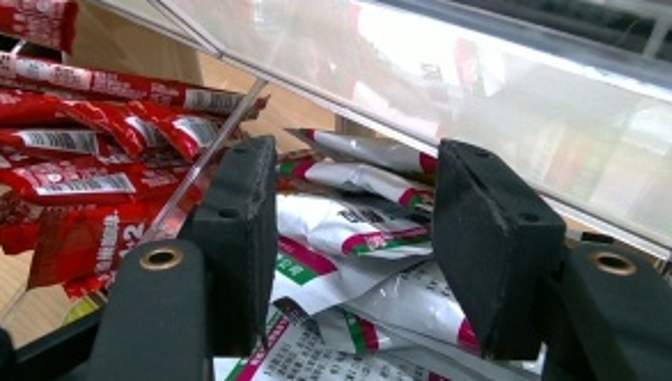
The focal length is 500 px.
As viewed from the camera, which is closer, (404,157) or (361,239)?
(361,239)

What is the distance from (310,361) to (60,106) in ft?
0.42

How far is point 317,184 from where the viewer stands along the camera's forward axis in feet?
0.59

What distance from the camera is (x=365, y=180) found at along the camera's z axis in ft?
0.53

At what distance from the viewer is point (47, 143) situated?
0.18 meters

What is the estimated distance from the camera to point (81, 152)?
7.38 inches

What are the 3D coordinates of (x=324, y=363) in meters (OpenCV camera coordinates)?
(-0.003, 0.049, 0.143)

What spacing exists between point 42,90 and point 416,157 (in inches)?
6.33

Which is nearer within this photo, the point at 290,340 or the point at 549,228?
the point at 549,228

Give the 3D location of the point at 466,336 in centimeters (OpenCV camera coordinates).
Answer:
(3.4, 3.8, 13.3)

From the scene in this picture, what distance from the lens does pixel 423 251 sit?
0.442ft

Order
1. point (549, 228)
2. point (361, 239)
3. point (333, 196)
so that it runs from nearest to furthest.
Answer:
point (549, 228)
point (361, 239)
point (333, 196)

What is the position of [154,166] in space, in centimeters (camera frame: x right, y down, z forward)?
(-6.9, -0.9, 18.7)

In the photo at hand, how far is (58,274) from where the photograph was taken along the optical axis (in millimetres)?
150

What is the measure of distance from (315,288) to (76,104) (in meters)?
0.12

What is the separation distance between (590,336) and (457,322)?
0.08 meters

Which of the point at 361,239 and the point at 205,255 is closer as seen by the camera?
the point at 205,255

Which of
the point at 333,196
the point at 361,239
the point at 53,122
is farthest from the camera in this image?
the point at 53,122

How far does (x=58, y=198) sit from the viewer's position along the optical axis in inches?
5.85

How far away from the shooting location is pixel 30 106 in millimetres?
193

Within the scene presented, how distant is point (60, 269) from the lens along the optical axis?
15.0cm

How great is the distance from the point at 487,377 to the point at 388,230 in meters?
0.05
